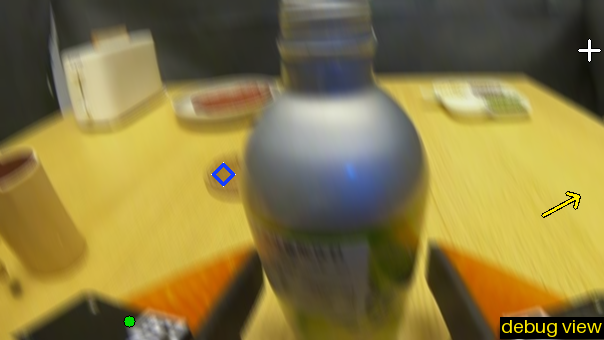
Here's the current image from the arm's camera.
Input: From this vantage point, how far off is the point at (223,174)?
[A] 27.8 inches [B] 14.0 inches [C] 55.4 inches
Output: B
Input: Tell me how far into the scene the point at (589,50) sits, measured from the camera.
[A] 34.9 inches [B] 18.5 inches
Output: B
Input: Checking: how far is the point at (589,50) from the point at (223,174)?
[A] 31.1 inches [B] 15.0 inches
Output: A
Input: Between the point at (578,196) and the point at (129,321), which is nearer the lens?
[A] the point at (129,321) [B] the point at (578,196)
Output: A
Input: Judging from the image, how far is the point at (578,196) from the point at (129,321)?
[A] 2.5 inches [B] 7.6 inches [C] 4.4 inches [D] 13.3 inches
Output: D
